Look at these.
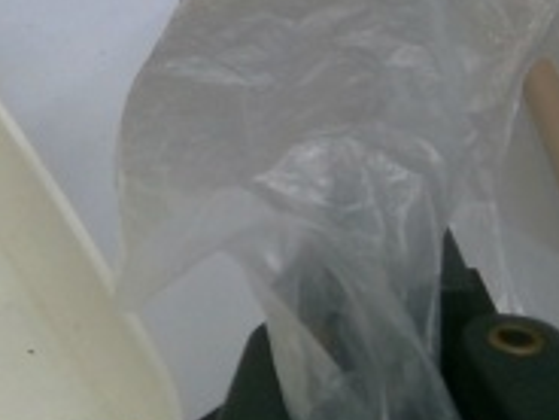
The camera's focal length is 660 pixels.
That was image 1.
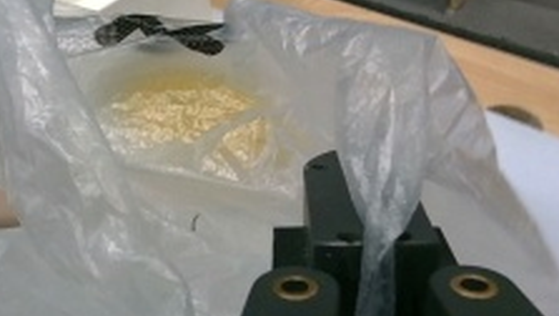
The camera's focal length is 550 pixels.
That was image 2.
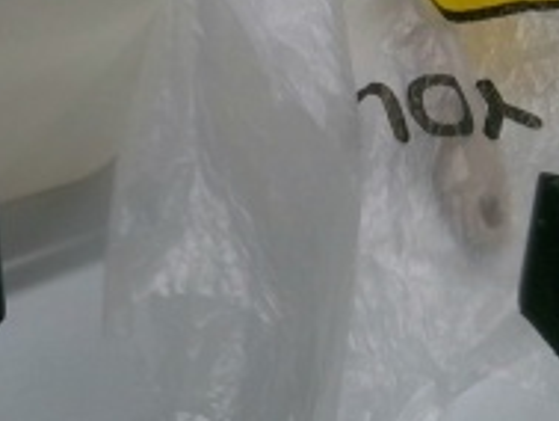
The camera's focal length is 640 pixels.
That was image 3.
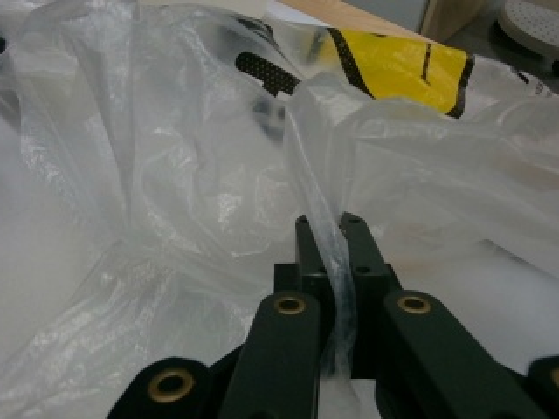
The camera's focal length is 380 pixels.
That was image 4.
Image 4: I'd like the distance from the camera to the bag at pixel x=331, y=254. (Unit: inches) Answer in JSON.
{"value_in": 3.4}
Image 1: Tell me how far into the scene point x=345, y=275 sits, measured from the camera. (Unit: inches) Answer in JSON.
{"value_in": 3.3}
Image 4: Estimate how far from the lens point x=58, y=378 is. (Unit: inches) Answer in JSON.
{"value_in": 7.5}
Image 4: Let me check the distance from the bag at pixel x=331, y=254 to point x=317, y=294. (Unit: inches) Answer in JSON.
{"value_in": 0.5}
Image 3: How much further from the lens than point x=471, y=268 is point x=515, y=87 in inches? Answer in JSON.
{"value_in": 2.2}
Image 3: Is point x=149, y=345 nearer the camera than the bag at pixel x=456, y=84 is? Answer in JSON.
{"value": true}
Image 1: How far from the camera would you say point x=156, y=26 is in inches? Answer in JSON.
{"value_in": 12.9}
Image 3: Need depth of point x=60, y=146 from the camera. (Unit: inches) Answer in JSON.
{"value_in": 6.8}
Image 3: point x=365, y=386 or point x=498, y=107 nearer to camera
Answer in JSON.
{"value": "point x=365, y=386"}
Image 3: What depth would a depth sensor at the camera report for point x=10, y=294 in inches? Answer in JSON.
{"value_in": 6.6}
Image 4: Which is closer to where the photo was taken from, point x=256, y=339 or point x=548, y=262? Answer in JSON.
{"value": "point x=256, y=339"}
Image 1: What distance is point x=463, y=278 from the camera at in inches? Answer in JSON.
{"value_in": 3.4}
